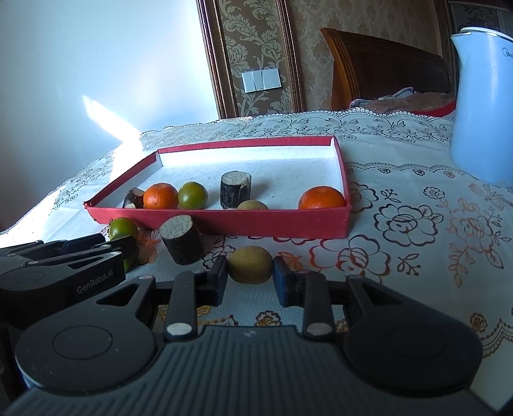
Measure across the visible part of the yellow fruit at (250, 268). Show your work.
Real size ≈ 2.3 cm
Edges: (250, 245), (250, 284)
Apparent size = 284 − 245 = 39 px
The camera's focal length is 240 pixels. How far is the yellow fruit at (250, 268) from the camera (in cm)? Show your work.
Distance from the camera = focal length × real size / apparent size = 240 × 2.3 / 39 = 14.2 cm
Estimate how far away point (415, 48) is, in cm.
126.9
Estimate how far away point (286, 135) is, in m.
0.472
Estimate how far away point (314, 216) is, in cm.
18.9
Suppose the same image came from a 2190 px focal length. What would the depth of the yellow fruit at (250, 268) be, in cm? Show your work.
Distance from the camera = focal length × real size / apparent size = 2190 × 2.3 / 39 = 129.2 cm
